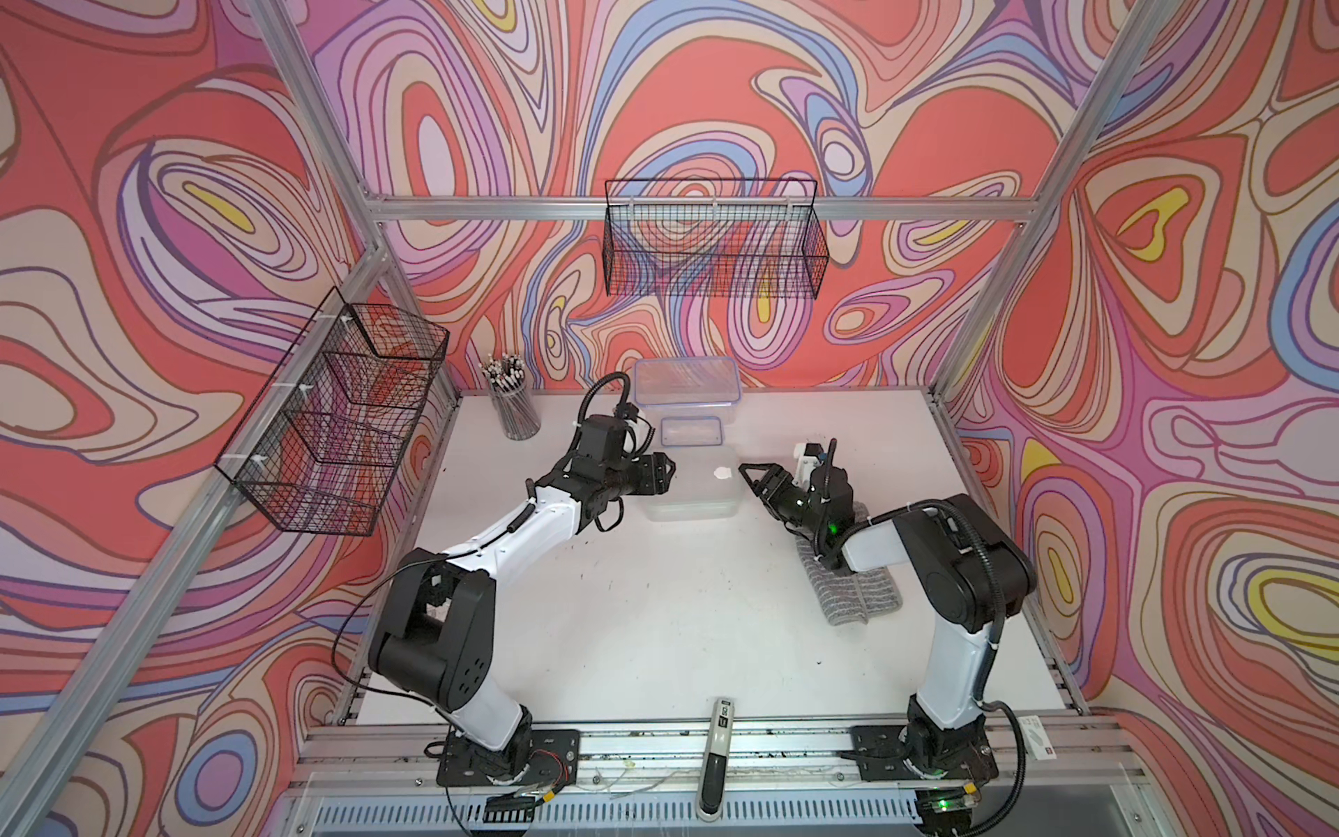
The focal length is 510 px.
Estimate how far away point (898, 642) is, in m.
0.873
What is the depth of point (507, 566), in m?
0.507
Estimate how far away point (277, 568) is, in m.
0.725
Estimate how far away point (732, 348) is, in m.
1.181
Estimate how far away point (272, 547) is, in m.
0.716
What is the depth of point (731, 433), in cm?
114.4
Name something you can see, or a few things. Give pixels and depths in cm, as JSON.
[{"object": "mesh pen cup", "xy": [519, 418], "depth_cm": 109.3}, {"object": "large clear box blue lid", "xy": [662, 386], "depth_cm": 124.9}]
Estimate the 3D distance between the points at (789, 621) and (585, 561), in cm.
38.2
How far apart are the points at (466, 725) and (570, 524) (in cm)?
23.7
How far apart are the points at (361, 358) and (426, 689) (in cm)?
52.9
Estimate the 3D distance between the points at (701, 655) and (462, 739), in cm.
37.5
